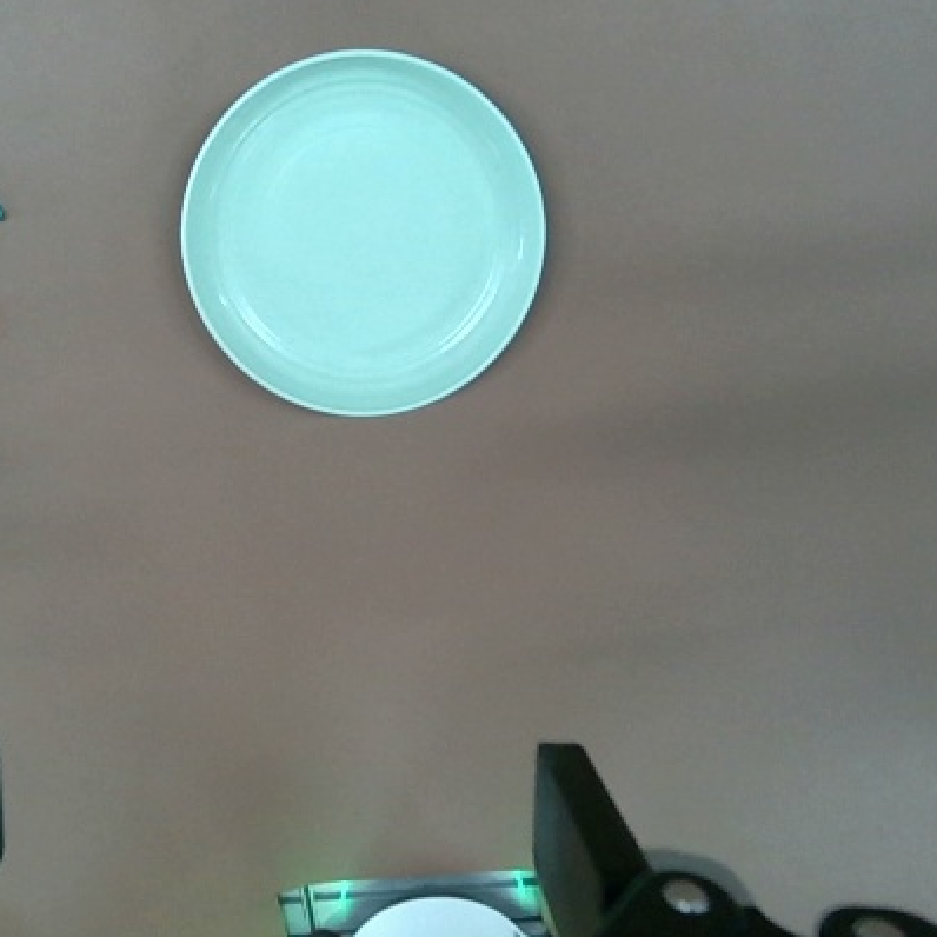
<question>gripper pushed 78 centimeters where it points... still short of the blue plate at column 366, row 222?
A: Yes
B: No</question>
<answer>B: No</answer>
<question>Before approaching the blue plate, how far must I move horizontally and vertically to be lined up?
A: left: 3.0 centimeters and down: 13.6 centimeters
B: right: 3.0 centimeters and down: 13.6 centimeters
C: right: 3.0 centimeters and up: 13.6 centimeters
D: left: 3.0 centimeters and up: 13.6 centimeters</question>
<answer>C: right: 3.0 centimeters and up: 13.6 centimeters</answer>
